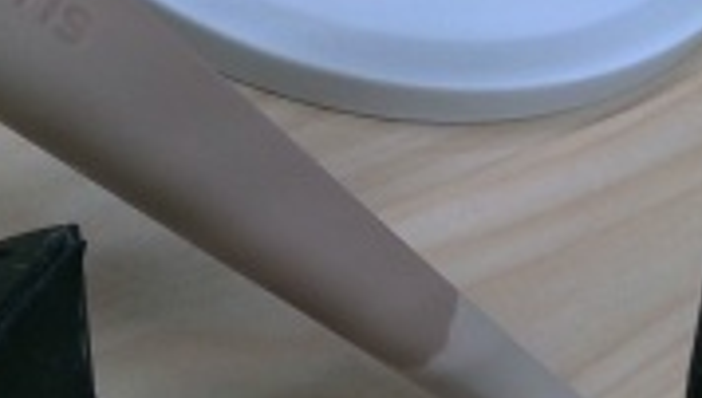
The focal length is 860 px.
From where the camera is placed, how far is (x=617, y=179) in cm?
18.5

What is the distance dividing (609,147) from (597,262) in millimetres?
28

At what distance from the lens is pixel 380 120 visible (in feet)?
0.582

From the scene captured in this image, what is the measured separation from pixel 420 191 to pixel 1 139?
0.080m

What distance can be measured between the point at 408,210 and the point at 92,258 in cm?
6.1

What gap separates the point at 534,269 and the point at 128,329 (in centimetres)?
7.9

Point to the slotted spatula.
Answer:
(155, 143)

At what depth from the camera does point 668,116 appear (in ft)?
0.644

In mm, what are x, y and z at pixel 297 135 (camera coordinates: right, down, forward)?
(-11, -12, 171)

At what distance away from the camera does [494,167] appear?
0.179 metres

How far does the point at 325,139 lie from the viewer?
172 mm

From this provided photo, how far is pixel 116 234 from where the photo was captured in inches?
6.06

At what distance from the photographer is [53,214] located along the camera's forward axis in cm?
15.3

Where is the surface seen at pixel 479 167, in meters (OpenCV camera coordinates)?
(0.026, -0.006, 0.178)

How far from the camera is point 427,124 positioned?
0.589 feet

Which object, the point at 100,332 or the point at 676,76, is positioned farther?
the point at 676,76

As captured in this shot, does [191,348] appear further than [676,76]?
No
